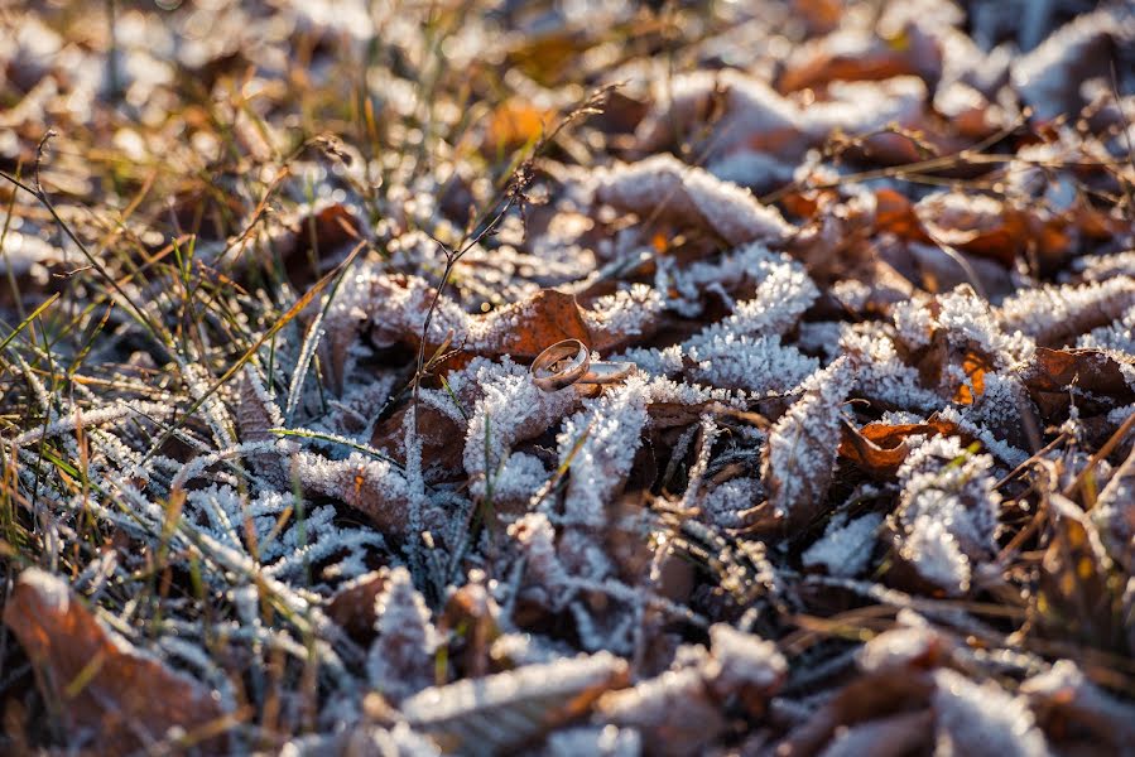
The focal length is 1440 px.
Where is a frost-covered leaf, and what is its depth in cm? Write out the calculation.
Position in the image: (807, 445)
Edge pixels: (785, 522), (836, 361)
Span in the image = sqrt((836 - 785)^2 + (522 - 361)^2) = 169 px
True span ≈ 5.7 cm
Distance from the camera = focal length * true span / span in the image = 1440 * 5.7 / 169 = 48.6 cm
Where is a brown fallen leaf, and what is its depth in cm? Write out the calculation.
Position in the image: (886, 443)
Edge pixels: (840, 454), (956, 427)
Span in the image = sqrt((956 - 840)^2 + (454 - 427)^2) = 119 px
True span ≈ 4.2 cm
Distance from the camera = focal length * true span / span in the image = 1440 * 4.2 / 119 = 50.8 cm
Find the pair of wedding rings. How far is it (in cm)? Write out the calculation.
Position in the image: (575, 367)
Edge pixels: (532, 365), (633, 370)
Span in the image = sqrt((633 - 532)^2 + (370 - 365)^2) = 101 px
True span ≈ 3.7 cm
Distance from the camera = focal length * true span / span in the image = 1440 * 3.7 / 101 = 52.8 cm
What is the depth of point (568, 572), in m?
0.47
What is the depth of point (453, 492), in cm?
51.6
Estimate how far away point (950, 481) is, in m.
0.47
